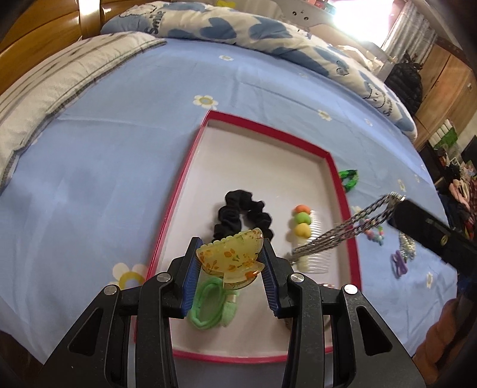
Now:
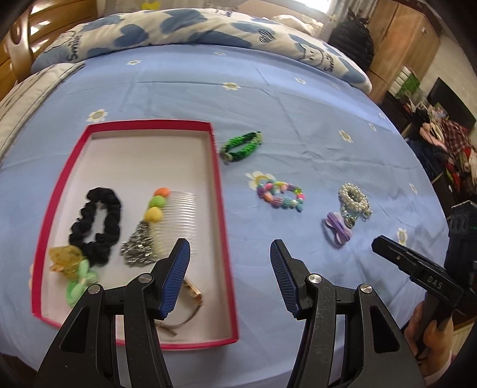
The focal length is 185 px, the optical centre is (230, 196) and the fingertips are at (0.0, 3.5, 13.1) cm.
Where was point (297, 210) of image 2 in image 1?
[380, 244]
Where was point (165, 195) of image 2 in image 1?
[308, 213]
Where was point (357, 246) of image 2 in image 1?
[406, 279]
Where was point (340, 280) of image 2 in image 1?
[396, 302]
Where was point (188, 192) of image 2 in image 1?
[318, 213]
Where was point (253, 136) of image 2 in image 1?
[354, 173]
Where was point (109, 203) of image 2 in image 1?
[256, 209]
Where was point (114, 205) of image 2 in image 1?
[263, 213]
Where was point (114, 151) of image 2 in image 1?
[235, 147]
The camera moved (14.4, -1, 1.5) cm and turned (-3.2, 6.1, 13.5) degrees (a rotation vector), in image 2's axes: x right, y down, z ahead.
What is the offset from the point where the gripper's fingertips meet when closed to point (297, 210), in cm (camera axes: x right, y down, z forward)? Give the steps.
In image 1: (380, 244)
Lens distortion: too large to triangulate
Estimated depth ≈ 24.1 cm
Right of the camera ≈ 9.3 cm
Down from the camera ≈ 1.8 cm
Offset = (right, down, depth) - fingertips = (9.3, 1.8, 24.1) - (0.0, 3.5, 13.1) = (9.3, -1.7, 11.0) cm
Would the fingertips close on that exact spot? no
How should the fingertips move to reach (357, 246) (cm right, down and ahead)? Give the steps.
In image 1: (406, 279)
Lens distortion: too large to triangulate
Estimated depth ≈ 22.5 cm
Right of the camera ≈ 19.3 cm
Down from the camera ≈ 7.6 cm
Offset = (right, down, depth) - fingertips = (19.3, 7.6, 22.5) - (0.0, 3.5, 13.1) = (19.3, 4.1, 9.4) cm
Would the fingertips close on that exact spot? no
